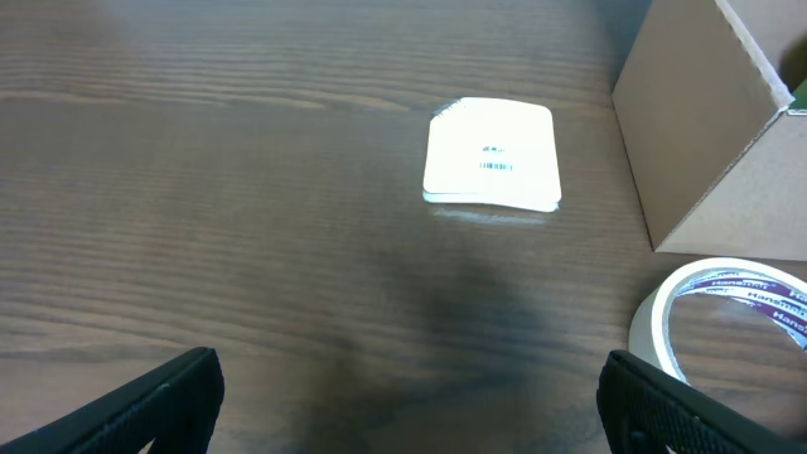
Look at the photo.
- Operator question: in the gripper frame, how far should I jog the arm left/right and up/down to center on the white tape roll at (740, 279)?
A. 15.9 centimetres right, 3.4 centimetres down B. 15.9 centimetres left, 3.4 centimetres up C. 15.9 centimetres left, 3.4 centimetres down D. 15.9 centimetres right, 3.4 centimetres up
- A.
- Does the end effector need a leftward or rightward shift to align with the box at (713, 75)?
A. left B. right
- B.
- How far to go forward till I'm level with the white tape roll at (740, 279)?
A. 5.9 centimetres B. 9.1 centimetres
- B.
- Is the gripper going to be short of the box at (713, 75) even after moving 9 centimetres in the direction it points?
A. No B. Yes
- B.
